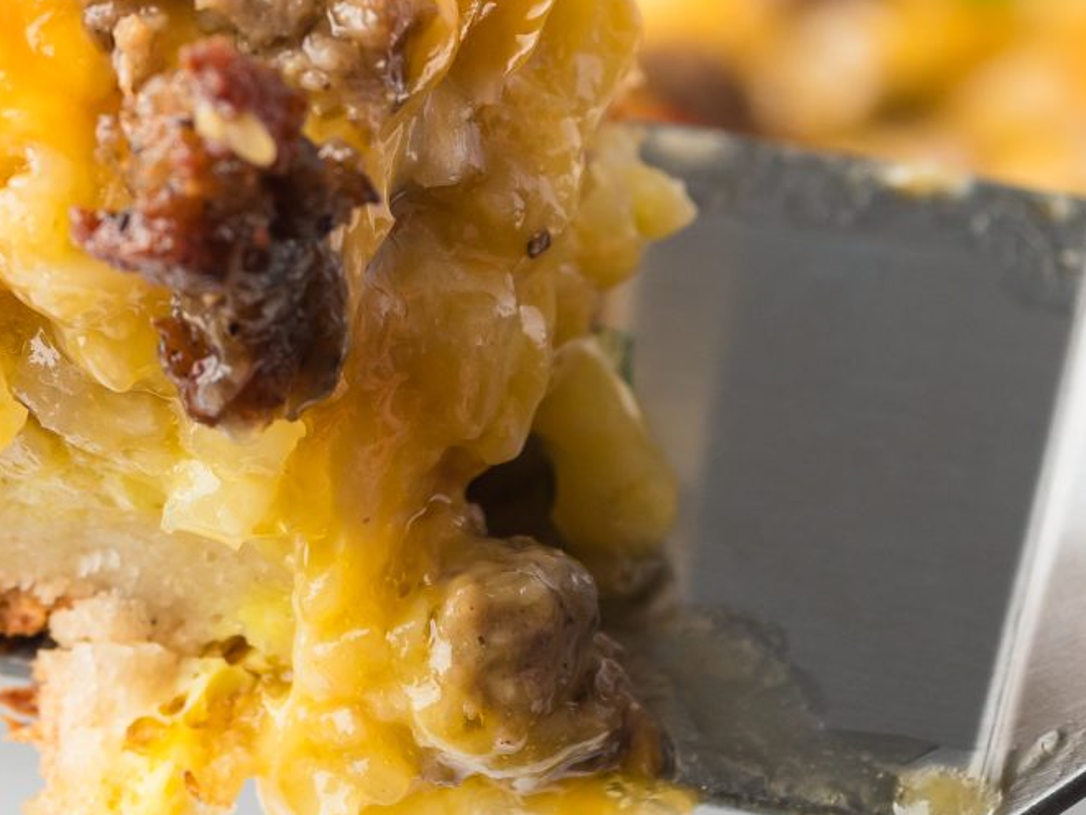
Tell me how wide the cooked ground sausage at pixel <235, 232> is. 1.6 cm.
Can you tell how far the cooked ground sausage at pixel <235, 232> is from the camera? 33.6 cm.
